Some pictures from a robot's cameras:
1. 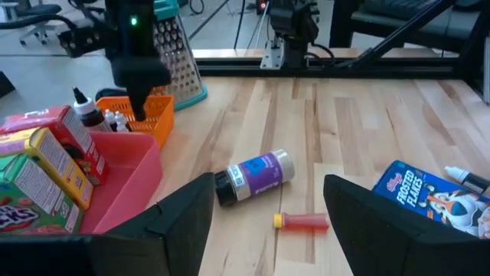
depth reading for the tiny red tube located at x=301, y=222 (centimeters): 29.7
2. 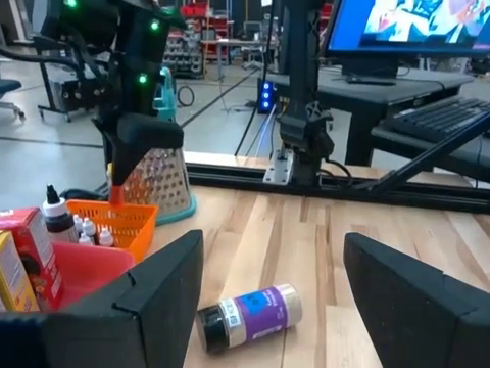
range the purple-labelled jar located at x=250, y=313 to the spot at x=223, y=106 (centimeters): 435.1
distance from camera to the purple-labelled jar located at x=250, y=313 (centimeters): 34.1
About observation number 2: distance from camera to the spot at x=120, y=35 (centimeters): 35.8
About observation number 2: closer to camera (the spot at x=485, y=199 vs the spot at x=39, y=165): spot at x=485, y=199
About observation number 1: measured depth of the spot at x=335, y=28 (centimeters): 81.4
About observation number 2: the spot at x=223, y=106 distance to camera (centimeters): 451.5
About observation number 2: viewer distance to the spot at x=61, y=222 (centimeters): 43.2
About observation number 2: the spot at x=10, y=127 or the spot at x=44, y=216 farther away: spot at x=10, y=127
